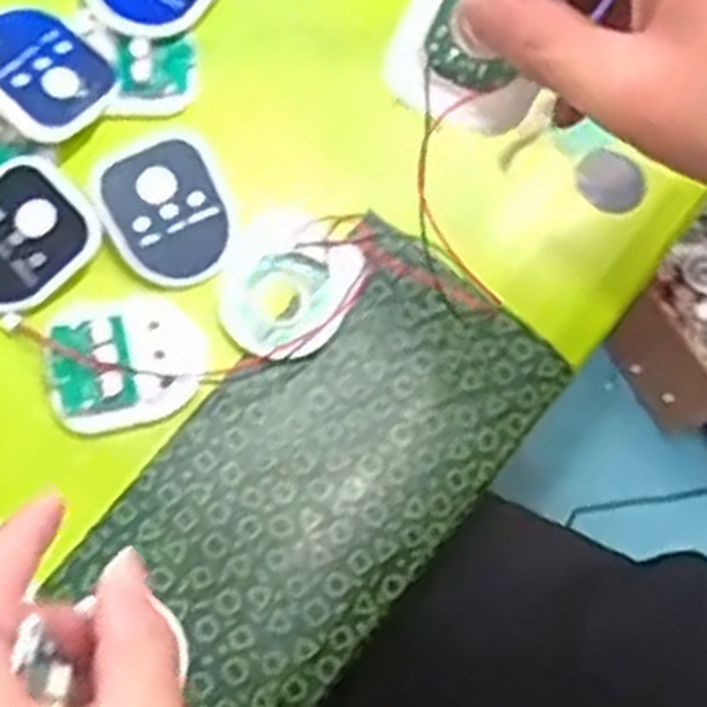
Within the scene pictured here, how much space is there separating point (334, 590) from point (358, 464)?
0.049m

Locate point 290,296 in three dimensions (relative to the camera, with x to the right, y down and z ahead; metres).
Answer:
(-0.025, -0.022, 0.452)

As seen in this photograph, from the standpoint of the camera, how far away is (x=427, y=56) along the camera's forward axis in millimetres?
376

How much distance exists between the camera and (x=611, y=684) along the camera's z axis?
0.551m

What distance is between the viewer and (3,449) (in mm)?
418

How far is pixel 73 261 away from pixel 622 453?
1019mm

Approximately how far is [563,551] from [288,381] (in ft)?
0.684

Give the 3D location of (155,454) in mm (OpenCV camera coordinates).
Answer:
(-74, 38, 430)

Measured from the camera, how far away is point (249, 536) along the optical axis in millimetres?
425

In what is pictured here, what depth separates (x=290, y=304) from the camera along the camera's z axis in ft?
1.482

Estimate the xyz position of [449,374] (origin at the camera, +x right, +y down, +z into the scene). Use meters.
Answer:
(0.037, 0.008, 0.456)

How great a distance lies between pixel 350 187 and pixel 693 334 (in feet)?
2.827

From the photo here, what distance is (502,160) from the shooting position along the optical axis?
0.493m

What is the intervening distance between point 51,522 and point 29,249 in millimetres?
148

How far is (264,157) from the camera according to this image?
18.19 inches

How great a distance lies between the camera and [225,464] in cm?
43.4

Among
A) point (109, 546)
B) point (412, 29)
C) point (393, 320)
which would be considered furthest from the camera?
point (393, 320)

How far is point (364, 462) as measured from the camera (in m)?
0.441

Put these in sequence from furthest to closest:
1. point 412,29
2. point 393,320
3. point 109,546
point 393,320
point 109,546
point 412,29

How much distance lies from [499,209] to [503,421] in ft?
0.310

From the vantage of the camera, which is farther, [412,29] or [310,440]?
[310,440]

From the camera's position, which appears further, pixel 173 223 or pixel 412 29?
pixel 173 223
